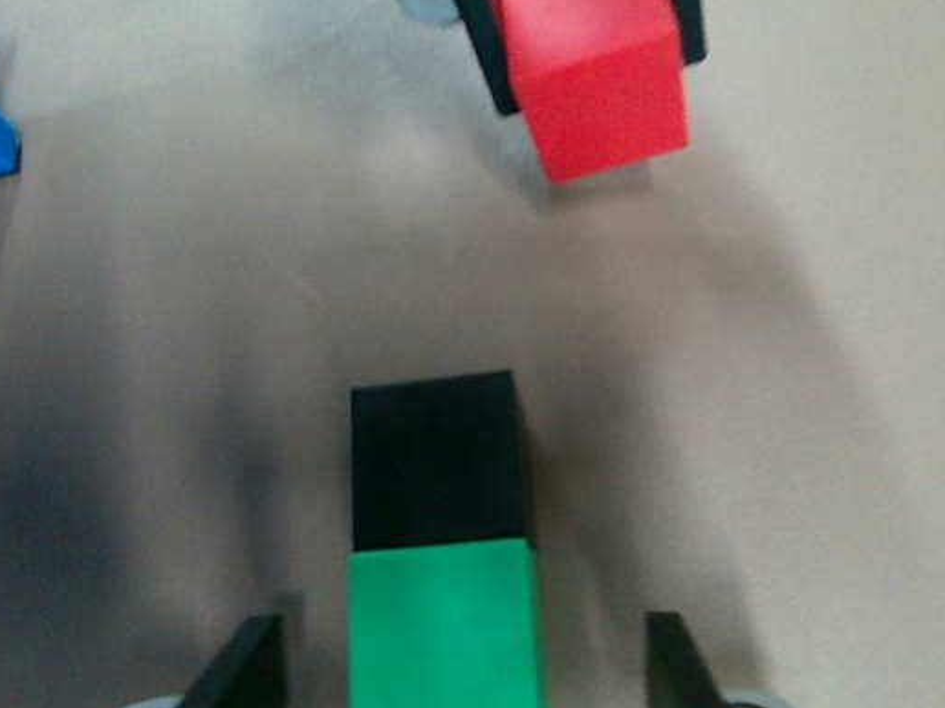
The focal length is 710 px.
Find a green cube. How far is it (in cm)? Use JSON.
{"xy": [444, 619], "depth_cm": 13.3}
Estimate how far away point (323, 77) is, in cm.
23.1
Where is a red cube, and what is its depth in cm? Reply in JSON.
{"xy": [590, 24], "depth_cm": 15.9}
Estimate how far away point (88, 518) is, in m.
0.185
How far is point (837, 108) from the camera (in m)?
0.205
